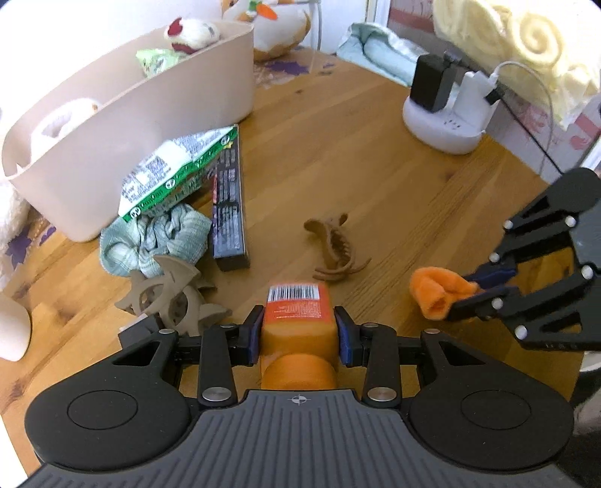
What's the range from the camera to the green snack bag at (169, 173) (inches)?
6.8 inches
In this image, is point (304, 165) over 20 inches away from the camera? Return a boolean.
false
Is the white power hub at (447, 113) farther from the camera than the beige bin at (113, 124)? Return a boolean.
true
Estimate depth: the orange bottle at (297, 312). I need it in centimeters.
12.4 centimeters
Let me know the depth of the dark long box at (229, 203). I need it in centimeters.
21.6 centimeters
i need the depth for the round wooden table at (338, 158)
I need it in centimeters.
27.7 centimeters
